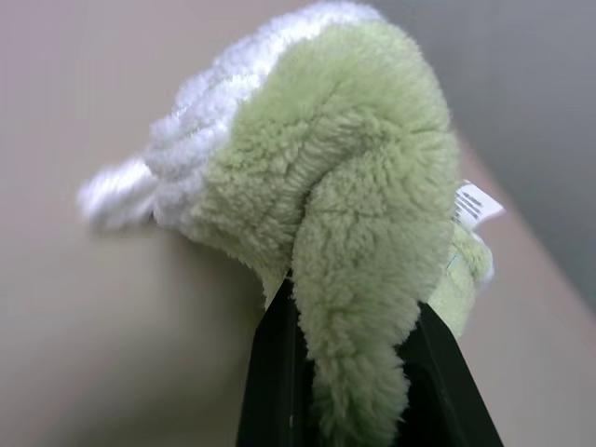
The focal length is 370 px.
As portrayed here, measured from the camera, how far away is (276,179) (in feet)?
0.232

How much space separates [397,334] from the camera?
6.1 cm

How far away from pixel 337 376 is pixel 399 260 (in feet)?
0.071

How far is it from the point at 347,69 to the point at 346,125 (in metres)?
0.011

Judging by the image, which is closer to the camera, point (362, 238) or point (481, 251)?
point (362, 238)

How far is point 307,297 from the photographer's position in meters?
0.065

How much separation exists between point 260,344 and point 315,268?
0.016 metres

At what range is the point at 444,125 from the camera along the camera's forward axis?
0.069 metres

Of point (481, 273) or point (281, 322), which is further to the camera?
point (481, 273)

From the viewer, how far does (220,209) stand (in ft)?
0.253

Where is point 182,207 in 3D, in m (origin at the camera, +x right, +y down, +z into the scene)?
(-0.028, -0.004, 0.086)

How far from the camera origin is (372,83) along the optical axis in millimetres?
66

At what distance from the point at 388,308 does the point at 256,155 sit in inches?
1.44

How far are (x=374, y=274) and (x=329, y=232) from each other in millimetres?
11

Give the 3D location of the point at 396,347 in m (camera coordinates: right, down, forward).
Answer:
(0.016, 0.021, 0.062)

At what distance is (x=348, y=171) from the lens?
67 millimetres

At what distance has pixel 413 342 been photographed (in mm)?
62

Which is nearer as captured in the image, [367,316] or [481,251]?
[367,316]

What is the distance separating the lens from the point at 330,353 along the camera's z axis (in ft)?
0.199

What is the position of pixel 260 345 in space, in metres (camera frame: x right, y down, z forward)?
(-0.007, 0.020, 0.062)
